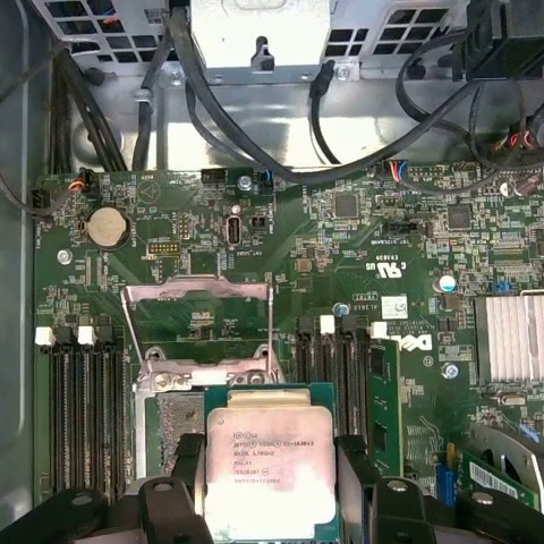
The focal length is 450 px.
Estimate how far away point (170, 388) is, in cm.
22.2
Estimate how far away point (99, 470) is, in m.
0.22
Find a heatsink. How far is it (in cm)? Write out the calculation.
Position in the image: (526, 333)
Edge pixels: (525, 296), (529, 380)
Apparent size = sqrt((529 - 525)^2 + (380 - 296)^2) = 84 px
True size: about 4.0 cm
Distance = focal length * true size / apparent size = 450 * 4.0 / 84 = 21.4 cm
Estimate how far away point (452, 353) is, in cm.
22.6
